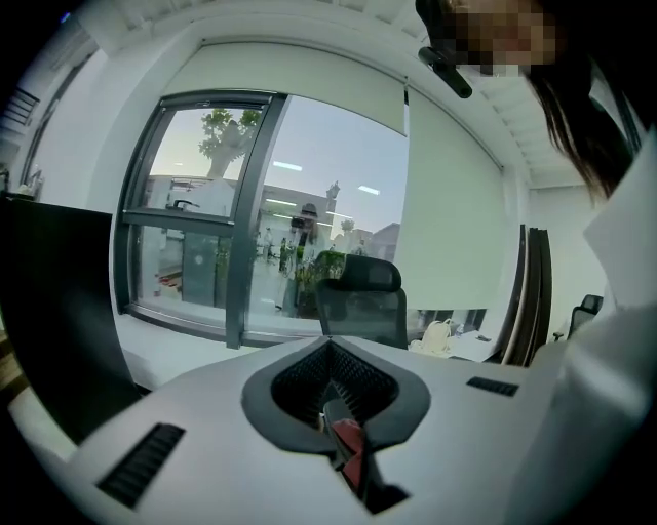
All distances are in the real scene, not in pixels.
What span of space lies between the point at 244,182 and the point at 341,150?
1.869ft

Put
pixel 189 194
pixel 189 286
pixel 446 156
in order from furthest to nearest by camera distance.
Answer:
pixel 446 156 → pixel 189 286 → pixel 189 194

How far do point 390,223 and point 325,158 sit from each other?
544 mm

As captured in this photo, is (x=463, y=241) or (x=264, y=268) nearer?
(x=264, y=268)

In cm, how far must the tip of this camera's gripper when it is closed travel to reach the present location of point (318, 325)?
93.1

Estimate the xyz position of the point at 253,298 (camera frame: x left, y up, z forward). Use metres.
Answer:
(0.452, -0.229, 0.864)

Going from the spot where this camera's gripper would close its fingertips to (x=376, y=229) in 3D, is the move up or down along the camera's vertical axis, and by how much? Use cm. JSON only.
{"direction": "up", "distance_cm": 24.5}

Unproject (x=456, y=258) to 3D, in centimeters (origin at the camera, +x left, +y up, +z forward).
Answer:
(-100.3, 1.5, 101.7)

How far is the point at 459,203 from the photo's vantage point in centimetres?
97.9

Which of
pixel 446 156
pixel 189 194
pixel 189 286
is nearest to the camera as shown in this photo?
pixel 189 194

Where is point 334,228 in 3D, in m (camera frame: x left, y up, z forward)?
(-0.032, 0.188, 0.874)

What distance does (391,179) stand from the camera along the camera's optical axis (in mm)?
862

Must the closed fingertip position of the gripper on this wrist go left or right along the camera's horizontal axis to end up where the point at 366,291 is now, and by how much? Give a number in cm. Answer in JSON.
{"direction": "right", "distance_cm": 18.0}

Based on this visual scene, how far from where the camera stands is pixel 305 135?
75.1 cm

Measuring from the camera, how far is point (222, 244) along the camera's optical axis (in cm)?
77.4

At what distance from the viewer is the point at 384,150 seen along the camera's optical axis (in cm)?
82.5

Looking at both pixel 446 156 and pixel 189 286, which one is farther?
pixel 446 156

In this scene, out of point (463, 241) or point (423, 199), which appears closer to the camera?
point (423, 199)

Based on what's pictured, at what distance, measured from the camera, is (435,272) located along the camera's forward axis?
0.971 metres

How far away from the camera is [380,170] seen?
0.845m

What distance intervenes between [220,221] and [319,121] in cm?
81.4

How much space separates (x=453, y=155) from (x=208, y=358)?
2193mm

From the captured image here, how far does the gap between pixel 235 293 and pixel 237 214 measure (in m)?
0.402

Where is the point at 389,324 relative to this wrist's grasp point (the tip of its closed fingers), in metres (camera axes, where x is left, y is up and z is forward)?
(-0.300, -0.269, 0.611)

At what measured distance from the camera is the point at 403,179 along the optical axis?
0.869m

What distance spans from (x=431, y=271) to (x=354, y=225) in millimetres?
634

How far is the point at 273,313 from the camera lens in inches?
35.42
